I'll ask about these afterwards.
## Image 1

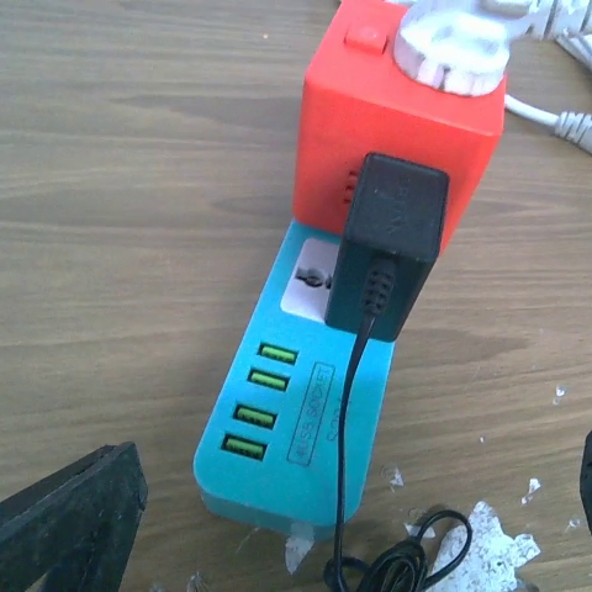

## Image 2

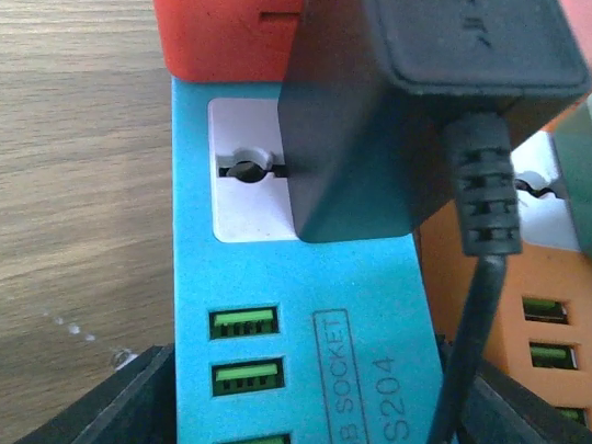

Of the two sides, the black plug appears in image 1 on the right.
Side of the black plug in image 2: right.
